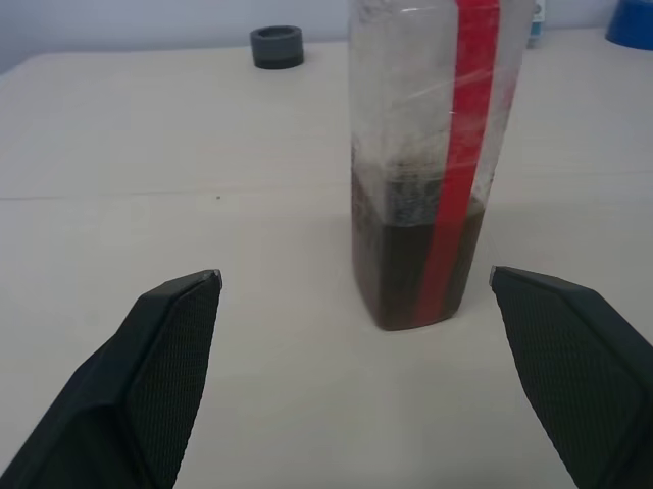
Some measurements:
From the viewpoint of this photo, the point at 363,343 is 185 millimetres away.
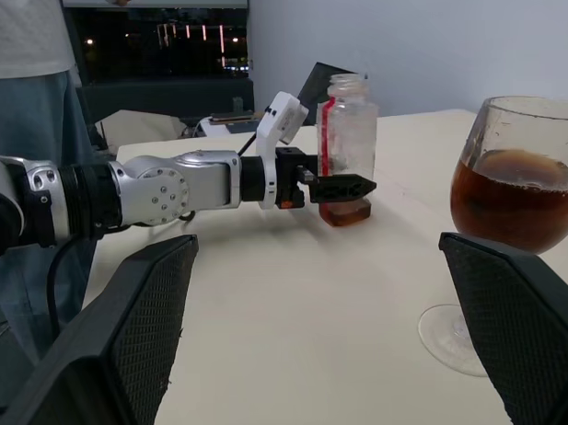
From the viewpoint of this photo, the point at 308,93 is 1049 millimetres away.
